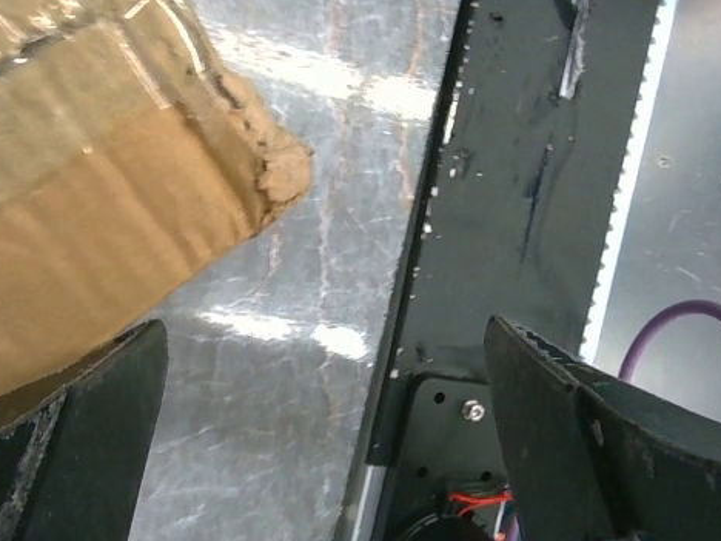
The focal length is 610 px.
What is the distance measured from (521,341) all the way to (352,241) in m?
0.173

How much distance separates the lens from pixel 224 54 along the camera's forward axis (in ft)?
0.852

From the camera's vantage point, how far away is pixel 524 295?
1.096 feet

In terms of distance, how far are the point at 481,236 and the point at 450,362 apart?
68 mm

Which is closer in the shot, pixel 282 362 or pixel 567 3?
pixel 282 362

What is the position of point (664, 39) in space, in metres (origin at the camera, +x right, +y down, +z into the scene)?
(0.174, -0.133, 0.350)

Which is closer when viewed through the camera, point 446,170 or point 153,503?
point 153,503

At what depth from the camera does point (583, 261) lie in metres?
0.347

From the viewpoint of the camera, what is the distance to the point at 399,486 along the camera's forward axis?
1.016ft

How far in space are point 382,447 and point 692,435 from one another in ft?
0.802

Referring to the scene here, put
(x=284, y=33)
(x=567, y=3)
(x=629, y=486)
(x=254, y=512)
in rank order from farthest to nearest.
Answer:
(x=567, y=3) → (x=254, y=512) → (x=284, y=33) → (x=629, y=486)

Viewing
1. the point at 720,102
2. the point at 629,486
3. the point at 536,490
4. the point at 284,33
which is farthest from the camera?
the point at 720,102

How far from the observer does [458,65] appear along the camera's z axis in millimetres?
306

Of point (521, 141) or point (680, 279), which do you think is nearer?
point (521, 141)

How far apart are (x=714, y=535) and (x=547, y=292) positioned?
0.935ft

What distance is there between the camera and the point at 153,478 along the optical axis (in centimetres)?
27.1

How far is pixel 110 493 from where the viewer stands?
0.366 feet

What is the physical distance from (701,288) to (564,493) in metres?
0.337

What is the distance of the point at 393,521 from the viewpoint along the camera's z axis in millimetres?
310

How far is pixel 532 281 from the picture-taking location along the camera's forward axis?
335 mm

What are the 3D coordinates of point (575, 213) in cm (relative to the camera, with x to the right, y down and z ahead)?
(11.9, -3.2, 34.1)

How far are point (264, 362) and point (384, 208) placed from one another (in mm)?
95

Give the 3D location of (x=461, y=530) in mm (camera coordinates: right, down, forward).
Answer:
(49, 128, 301)
